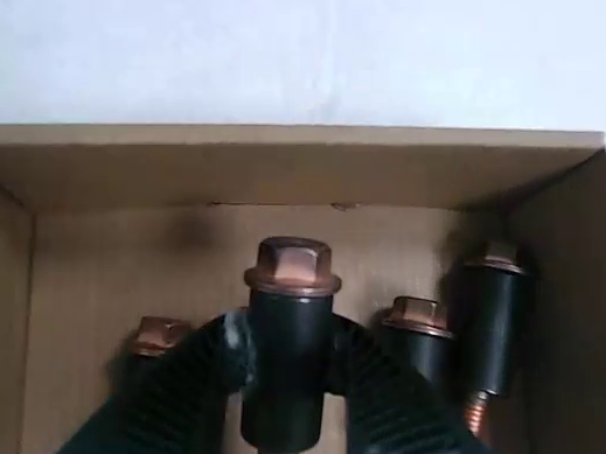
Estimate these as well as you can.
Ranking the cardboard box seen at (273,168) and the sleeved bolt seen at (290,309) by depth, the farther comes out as the cardboard box.
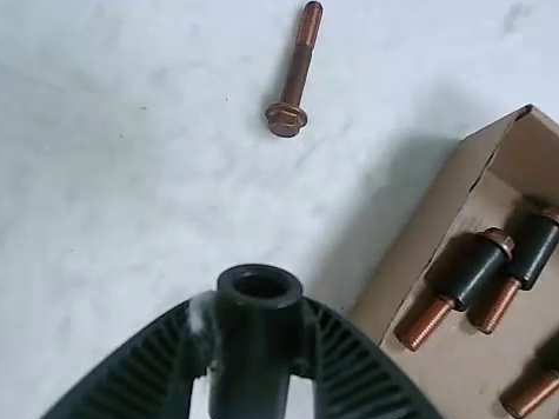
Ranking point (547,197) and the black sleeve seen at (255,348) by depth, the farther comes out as point (547,197).
